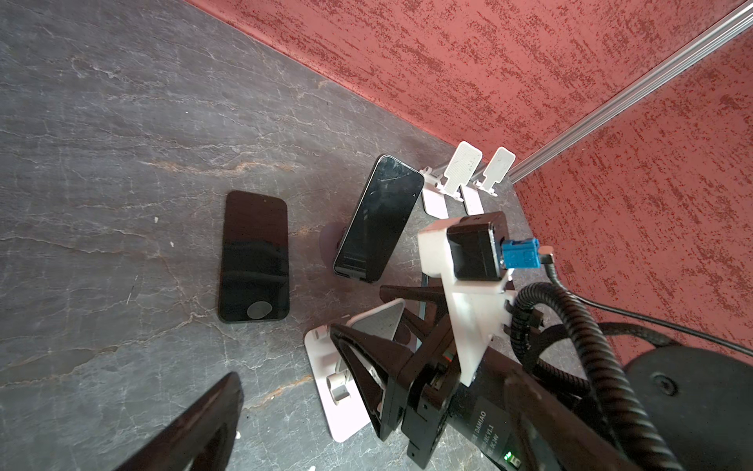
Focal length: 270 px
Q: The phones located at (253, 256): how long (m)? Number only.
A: 0.146
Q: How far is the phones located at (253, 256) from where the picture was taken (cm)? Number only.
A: 30.5
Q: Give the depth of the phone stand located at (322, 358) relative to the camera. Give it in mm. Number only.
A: 306
